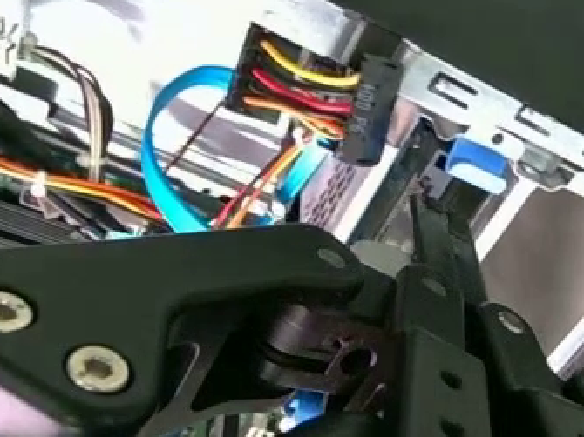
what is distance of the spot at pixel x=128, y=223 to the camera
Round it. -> 12 inches
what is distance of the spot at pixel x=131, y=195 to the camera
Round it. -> 11 inches
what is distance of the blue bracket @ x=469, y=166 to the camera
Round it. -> 7 inches
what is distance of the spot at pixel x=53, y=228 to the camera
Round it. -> 14 inches
